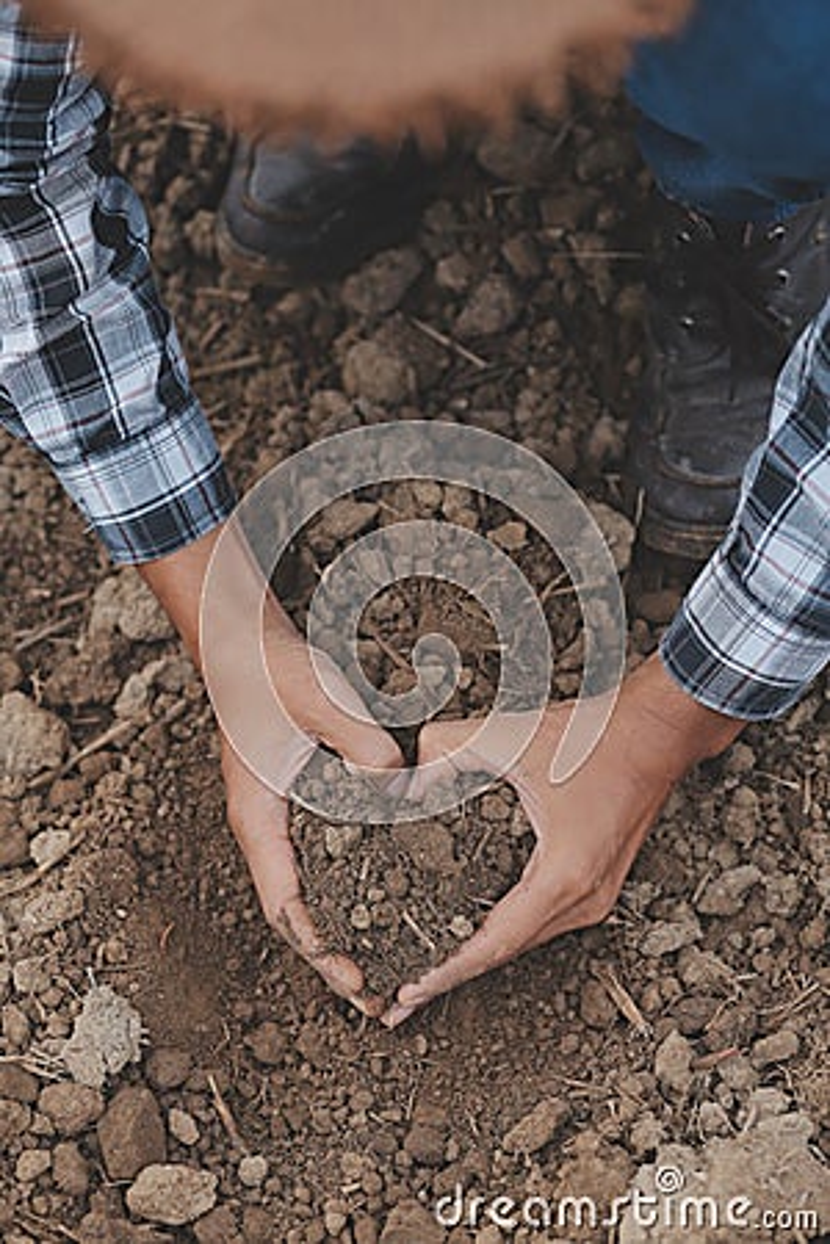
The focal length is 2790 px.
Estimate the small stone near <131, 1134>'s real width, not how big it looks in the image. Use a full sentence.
In reality, the small stone near <131, 1134> is 3.4 cm wide.
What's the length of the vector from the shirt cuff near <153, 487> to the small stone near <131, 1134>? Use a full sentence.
A string stretched from the shirt cuff near <153, 487> to the small stone near <131, 1134> would measure 33.1 cm.
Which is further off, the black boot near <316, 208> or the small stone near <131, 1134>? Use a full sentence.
Between the black boot near <316, 208> and the small stone near <131, 1134>, the greater distance from the camera belongs to the black boot.
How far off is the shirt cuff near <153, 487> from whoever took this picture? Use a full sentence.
Relative to the camera, the shirt cuff near <153, 487> sits at a depth of 141.5 cm.
